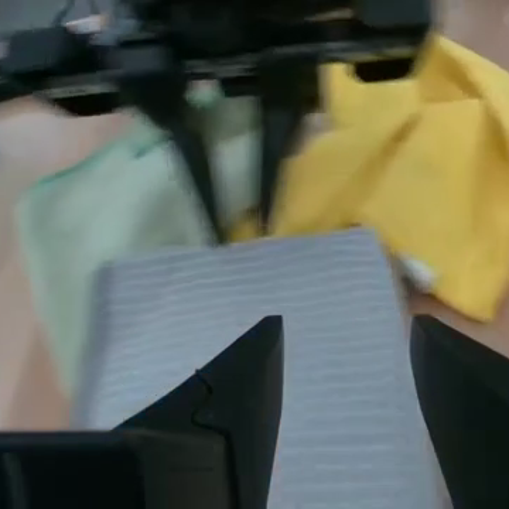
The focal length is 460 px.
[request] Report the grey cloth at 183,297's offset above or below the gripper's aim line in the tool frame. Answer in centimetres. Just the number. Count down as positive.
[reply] 4.6
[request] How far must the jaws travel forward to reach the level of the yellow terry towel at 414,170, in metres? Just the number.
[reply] 0.171
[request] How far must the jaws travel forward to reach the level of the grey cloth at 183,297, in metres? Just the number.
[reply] 0.123
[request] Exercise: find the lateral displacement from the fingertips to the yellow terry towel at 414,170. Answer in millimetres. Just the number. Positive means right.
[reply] 52
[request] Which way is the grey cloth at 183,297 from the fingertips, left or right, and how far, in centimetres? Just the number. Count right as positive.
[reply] -7.6
